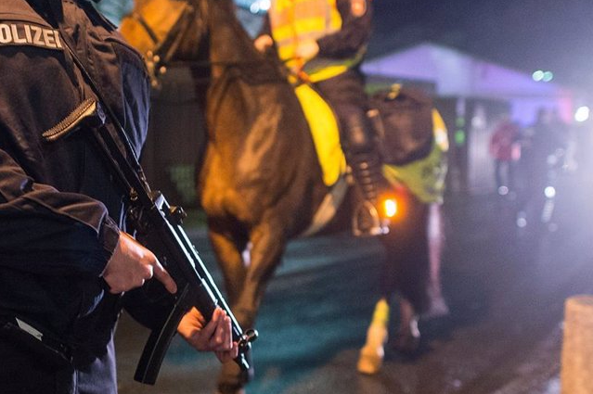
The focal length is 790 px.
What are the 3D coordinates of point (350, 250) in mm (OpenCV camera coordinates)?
(753, 772, 11466)

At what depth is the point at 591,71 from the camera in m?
38.6

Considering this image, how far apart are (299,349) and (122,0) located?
11339 millimetres

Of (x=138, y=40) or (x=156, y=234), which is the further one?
(x=138, y=40)

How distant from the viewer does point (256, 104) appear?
195 inches

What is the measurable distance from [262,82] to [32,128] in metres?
3.34

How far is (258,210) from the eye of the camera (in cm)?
491

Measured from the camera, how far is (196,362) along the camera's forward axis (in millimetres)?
5984

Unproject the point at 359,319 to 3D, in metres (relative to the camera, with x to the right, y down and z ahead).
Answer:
(0.58, 1.15, 7.55)

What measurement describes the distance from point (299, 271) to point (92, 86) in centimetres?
824

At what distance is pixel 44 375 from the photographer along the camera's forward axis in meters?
1.73

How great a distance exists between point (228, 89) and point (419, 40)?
82.5ft

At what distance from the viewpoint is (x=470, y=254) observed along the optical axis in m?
11.6

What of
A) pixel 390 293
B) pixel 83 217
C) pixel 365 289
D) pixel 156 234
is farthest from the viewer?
pixel 365 289

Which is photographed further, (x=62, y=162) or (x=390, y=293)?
(x=390, y=293)

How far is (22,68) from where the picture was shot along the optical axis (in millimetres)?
1689

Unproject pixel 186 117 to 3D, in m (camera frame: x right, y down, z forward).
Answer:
(-1.89, -1.37, 13.59)

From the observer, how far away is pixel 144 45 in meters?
4.62

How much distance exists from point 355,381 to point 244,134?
2.00 metres

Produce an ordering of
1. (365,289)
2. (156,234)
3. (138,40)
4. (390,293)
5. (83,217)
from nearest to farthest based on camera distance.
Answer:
(83,217) < (156,234) < (138,40) < (390,293) < (365,289)

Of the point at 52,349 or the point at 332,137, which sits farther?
the point at 332,137

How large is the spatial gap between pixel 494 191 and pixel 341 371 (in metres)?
16.0

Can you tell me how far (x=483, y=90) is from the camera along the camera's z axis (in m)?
29.9
